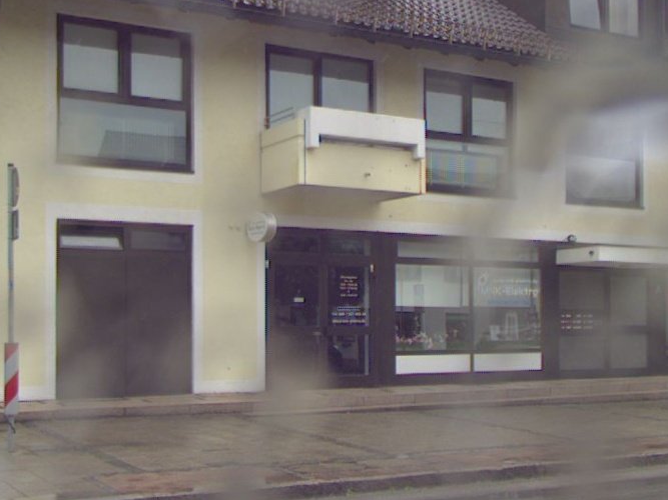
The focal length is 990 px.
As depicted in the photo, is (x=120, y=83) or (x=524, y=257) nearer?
(x=120, y=83)

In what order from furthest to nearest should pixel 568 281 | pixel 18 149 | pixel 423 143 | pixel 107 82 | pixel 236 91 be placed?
pixel 568 281 > pixel 423 143 > pixel 236 91 > pixel 107 82 > pixel 18 149

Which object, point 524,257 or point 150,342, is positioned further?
point 524,257

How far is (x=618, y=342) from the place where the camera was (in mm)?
21434

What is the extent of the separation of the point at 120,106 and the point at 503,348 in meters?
8.48

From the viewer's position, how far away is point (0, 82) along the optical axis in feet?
46.1

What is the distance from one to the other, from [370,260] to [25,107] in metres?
6.39

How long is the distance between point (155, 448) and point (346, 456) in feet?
6.75

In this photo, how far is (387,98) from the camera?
1774 cm

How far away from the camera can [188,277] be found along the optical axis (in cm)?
1552

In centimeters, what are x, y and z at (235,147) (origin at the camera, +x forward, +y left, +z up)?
(1607, 161, 159)

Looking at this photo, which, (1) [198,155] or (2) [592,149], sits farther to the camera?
(2) [592,149]

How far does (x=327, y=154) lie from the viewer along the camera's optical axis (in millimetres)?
15479

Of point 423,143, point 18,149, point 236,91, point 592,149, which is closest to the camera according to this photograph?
point 18,149

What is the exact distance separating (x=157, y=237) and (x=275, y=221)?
265cm

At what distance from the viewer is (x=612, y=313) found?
21757 millimetres

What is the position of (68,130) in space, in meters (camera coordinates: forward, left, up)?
(14.78, 4.01, 1.73)

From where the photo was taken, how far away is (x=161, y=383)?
15.2 meters

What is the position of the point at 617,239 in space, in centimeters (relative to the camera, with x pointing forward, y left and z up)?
(1912, -536, 18)

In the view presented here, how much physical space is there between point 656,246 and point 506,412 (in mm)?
6735

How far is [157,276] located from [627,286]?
10.9 m

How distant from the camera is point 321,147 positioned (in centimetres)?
1546

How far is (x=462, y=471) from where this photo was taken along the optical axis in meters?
10.00
